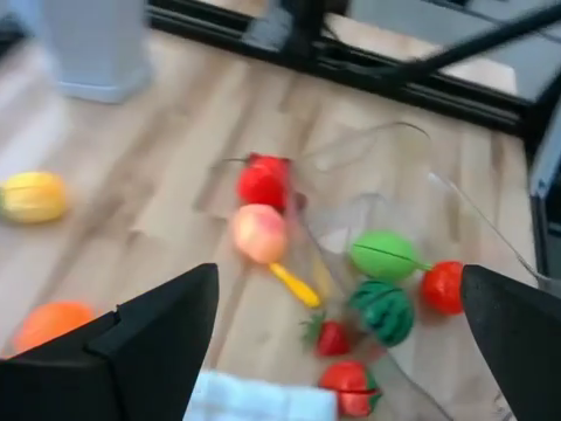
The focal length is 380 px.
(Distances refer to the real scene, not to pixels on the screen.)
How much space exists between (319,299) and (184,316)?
306 mm

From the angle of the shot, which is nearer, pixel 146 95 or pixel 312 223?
pixel 312 223

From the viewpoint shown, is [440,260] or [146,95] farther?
[146,95]

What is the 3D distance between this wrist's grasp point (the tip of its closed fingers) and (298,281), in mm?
282

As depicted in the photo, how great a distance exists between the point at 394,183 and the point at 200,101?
281 millimetres

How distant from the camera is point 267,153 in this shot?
48.2cm

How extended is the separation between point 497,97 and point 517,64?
176 millimetres

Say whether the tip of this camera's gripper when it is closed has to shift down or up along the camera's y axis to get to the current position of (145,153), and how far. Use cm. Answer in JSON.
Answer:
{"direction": "up", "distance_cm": 8.7}

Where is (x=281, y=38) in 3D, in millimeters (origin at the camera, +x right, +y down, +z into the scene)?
(2, -258, 568)

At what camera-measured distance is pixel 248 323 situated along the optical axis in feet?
1.199

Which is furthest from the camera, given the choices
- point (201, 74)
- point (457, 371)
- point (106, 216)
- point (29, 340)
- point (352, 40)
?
point (352, 40)

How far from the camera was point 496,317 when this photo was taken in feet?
0.282

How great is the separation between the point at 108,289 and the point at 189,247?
8.5 centimetres

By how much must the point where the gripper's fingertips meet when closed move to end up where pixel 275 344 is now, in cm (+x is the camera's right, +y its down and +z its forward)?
(-2.2, 10.6, 24.9)

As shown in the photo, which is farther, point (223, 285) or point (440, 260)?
point (440, 260)

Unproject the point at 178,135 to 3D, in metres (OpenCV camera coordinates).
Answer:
(-0.127, -0.094, 0.484)

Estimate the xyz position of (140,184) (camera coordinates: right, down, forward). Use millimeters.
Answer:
(-156, -30, 439)

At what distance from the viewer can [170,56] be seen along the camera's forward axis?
0.561 metres

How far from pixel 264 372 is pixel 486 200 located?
13.97 inches

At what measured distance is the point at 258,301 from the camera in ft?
1.242

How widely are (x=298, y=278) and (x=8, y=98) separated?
419 mm

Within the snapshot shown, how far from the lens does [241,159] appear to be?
0.473 metres

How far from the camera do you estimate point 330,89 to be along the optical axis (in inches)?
22.20

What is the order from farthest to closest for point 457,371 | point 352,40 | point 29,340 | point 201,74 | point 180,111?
point 352,40, point 201,74, point 180,111, point 457,371, point 29,340

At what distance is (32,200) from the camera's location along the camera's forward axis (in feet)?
1.213

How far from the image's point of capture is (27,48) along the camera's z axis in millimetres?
535

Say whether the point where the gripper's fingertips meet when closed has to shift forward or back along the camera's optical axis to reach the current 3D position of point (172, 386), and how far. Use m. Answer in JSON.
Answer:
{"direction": "back", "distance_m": 0.028}
